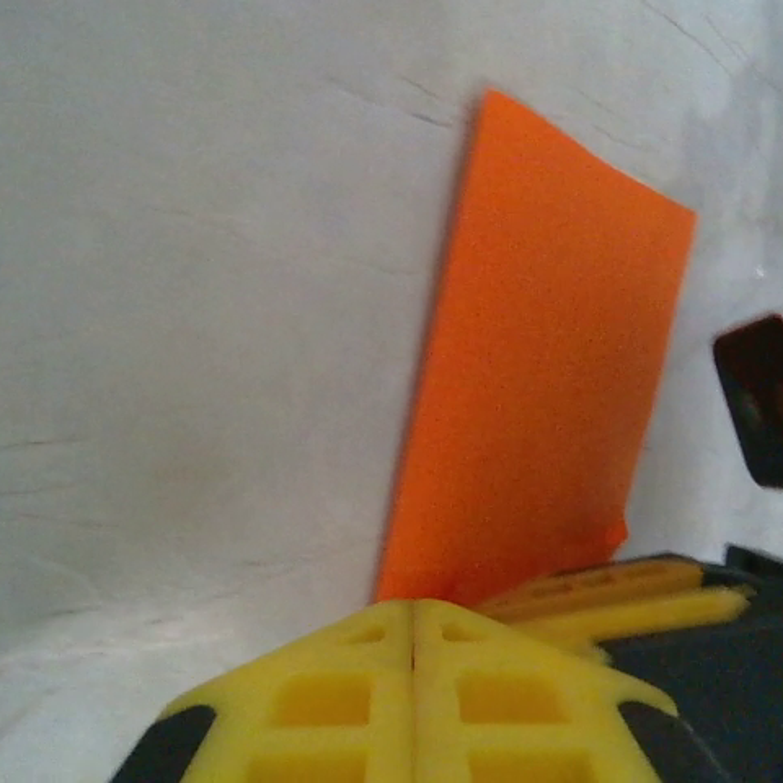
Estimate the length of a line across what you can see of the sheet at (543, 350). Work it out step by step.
Real size ~ 10.9 cm
Opposite edges: (491, 595), (587, 150)
Size in pixels = sqrt((587 - 491)**2 + (595 - 150)**2) = 455 px
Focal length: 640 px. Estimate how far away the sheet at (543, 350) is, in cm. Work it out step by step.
Distance from the camera = focal length * real size / size in pixels = 640 * 10.9 / 455 = 15.3 cm
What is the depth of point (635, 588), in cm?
14.6
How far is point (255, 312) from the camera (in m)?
0.101
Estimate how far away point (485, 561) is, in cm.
15.6
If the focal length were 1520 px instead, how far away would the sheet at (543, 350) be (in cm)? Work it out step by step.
Distance from the camera = focal length * real size / size in pixels = 1520 * 10.9 / 455 = 36.4 cm
